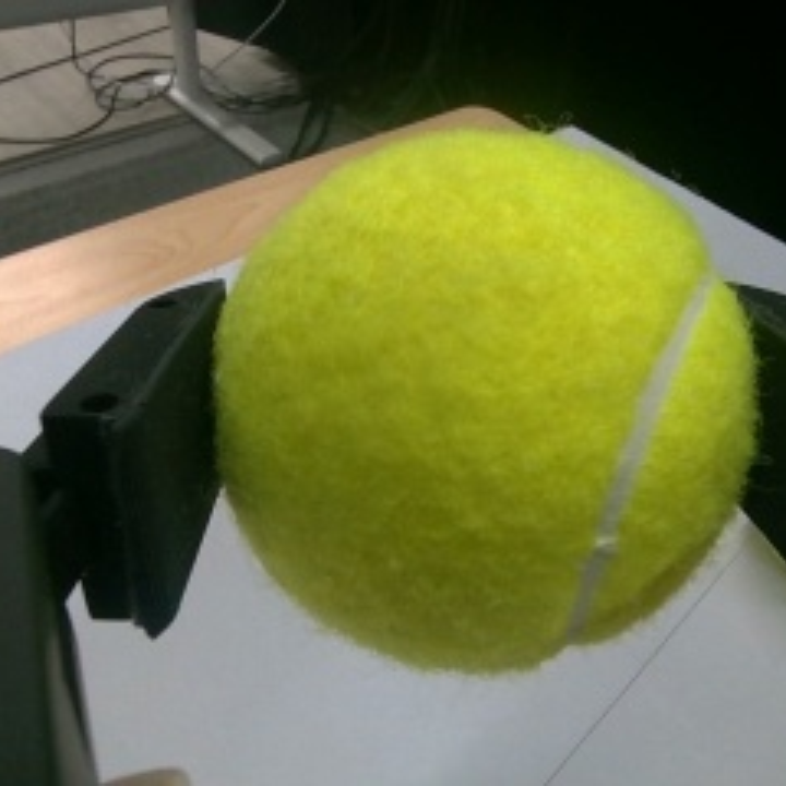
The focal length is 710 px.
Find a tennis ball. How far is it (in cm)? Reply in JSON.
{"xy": [486, 361], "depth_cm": 7.5}
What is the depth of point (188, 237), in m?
0.46
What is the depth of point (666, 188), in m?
0.56
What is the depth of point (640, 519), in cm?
7.8
